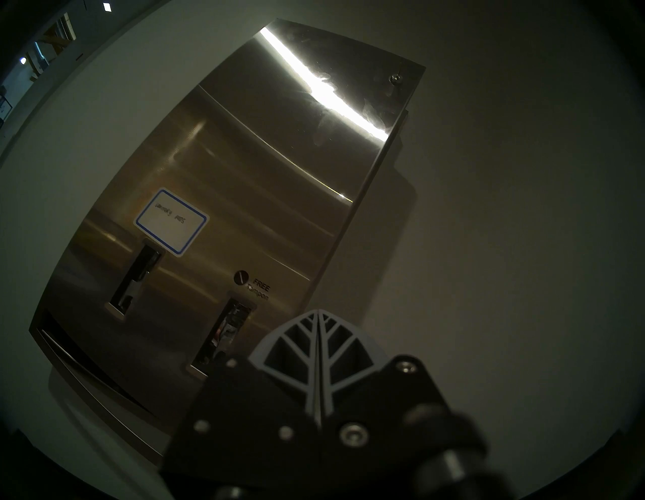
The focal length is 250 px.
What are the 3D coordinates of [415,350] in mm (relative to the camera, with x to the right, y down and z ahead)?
(168, 178, 408)

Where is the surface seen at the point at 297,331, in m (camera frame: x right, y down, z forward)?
(-0.009, 0.037, 0.106)

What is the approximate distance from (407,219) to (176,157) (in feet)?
1.290

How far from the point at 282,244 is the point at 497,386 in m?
0.477

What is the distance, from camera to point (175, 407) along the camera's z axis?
226 mm

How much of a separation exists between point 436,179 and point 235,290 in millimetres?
448

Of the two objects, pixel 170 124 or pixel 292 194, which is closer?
pixel 292 194

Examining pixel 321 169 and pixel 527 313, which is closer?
pixel 321 169

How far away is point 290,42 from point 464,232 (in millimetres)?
485

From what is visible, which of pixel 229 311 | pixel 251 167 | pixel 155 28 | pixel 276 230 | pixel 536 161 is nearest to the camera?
pixel 229 311

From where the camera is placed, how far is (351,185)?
30.0 centimetres

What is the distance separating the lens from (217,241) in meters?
0.273

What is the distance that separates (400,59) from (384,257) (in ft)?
1.136

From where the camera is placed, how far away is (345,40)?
15.39 inches

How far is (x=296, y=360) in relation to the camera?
0.088m

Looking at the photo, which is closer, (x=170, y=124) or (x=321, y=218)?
(x=321, y=218)

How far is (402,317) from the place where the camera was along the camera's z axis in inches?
16.35

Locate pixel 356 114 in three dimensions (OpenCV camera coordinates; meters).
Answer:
(0.054, -0.189, 0.335)

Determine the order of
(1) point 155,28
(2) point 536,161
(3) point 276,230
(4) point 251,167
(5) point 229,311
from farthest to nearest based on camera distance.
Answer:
(2) point 536,161, (1) point 155,28, (4) point 251,167, (3) point 276,230, (5) point 229,311

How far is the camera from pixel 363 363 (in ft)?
0.287

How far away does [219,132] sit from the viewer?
31.9cm

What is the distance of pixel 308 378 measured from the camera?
7.6 centimetres

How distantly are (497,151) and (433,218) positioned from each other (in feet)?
0.888
